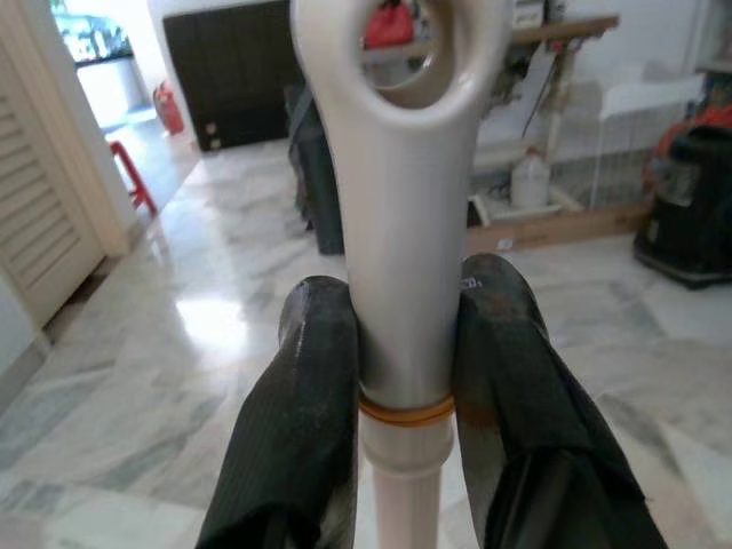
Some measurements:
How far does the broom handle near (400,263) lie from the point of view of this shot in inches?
2.9 inches.
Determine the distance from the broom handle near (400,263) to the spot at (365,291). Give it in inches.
0.4 inches.
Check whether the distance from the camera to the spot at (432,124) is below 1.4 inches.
No.
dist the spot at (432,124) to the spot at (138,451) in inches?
47.8 inches.
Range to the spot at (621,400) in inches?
39.4 inches.
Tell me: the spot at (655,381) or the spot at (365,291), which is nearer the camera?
The spot at (365,291).
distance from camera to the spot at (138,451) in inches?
41.8 inches.
